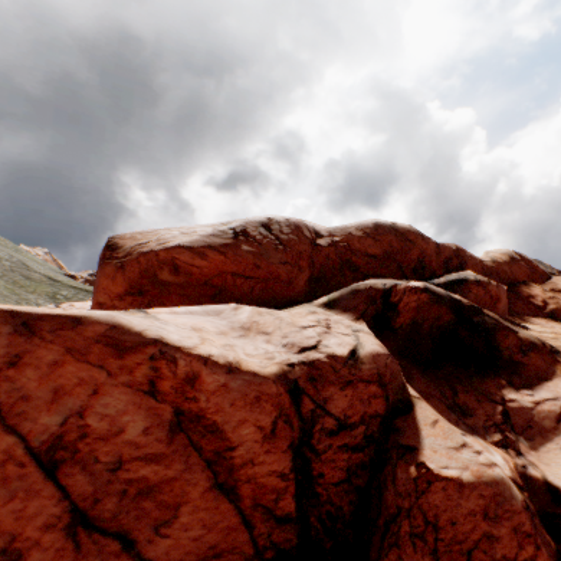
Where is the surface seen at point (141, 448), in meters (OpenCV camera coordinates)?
(-3.88, 4.81, 13.24)

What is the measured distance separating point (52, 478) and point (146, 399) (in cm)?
299

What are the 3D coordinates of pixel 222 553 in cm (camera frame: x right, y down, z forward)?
(-174, 819, 1321)

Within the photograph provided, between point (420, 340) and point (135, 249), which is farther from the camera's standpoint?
point (135, 249)

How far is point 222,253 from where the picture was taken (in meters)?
24.2

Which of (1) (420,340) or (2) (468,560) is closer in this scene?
(2) (468,560)

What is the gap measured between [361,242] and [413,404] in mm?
12789

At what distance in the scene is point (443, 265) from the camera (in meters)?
28.1

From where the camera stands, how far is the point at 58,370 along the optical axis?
13321 mm

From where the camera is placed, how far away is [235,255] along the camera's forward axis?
2443 cm

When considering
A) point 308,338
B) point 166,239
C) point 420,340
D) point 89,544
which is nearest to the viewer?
point 89,544

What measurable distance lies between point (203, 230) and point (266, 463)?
15396 mm

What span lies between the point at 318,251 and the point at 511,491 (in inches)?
660

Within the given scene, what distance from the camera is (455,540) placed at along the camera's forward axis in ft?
38.2

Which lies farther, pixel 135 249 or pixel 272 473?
pixel 135 249

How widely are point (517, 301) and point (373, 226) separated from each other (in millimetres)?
11390

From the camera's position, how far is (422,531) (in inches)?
474

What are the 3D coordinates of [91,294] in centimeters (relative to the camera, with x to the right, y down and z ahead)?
(-2842, 271, 7616)

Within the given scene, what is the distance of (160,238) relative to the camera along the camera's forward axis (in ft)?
87.4

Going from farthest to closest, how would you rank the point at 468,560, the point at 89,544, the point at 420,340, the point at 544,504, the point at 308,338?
the point at 420,340 > the point at 308,338 > the point at 544,504 > the point at 89,544 > the point at 468,560

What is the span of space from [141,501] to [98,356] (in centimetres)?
428

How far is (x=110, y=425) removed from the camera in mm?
13213

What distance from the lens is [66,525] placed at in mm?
11993
